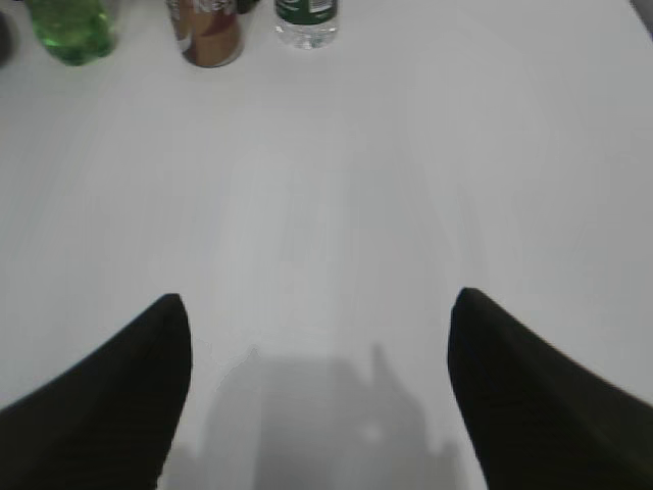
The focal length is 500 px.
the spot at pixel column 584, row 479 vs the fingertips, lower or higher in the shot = Lower.
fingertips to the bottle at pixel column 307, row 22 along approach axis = 11.2 inches.
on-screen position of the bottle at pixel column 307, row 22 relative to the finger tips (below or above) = Above.
